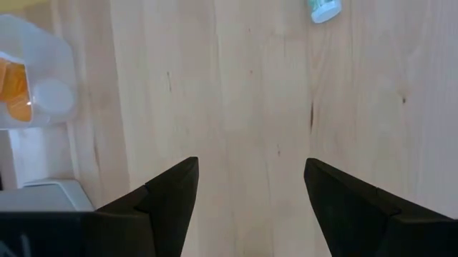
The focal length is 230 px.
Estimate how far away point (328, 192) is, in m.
0.084
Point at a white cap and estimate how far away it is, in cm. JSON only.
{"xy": [53, 96], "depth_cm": 28.2}
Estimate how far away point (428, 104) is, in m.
0.223
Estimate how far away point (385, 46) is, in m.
0.227
